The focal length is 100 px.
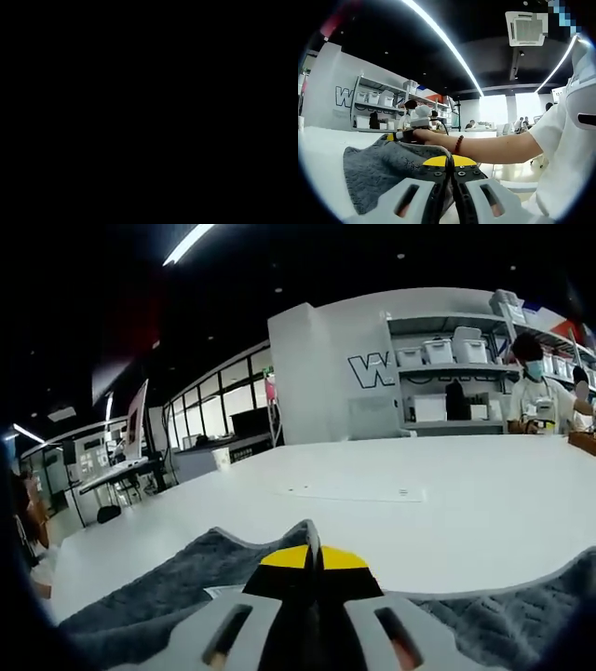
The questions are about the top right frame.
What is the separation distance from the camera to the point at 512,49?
2041 millimetres

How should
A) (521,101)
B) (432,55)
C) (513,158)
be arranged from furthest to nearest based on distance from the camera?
(521,101) > (432,55) > (513,158)

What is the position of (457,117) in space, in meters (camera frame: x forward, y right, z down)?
(2.326, 0.222, 0.132)

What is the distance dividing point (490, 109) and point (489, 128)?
8.779ft

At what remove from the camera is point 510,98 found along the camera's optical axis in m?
5.150

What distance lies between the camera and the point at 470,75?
3.185 m

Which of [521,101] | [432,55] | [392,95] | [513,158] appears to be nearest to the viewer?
[513,158]

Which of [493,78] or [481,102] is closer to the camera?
[493,78]

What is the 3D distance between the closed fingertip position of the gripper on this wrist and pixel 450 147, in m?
0.124

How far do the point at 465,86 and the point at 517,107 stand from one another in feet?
11.147

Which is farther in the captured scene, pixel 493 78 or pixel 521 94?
pixel 521 94

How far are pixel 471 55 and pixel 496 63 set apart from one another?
41.00 inches

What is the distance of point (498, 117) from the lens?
526.7 centimetres

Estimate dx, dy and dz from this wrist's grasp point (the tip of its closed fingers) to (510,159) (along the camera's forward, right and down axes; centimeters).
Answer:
(5.2, 14.9, 6.2)

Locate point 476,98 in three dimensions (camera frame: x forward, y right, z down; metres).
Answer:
(5.836, 1.716, -0.798)

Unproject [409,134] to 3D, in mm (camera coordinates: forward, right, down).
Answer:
(290, -124, 71)

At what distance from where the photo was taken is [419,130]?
29.4 cm

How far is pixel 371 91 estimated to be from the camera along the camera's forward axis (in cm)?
208.4

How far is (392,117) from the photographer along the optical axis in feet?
9.238

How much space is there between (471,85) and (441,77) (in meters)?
1.663

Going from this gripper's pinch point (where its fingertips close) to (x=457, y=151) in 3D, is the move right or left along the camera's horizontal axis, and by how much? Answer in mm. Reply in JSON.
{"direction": "right", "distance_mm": 25}

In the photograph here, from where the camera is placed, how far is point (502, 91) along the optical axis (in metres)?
5.112

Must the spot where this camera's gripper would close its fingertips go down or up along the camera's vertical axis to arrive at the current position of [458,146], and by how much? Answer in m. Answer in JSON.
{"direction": "down", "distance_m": 0.034}

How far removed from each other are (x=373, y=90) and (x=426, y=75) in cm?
207.1

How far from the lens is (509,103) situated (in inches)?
202.50

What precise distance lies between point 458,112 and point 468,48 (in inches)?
74.65
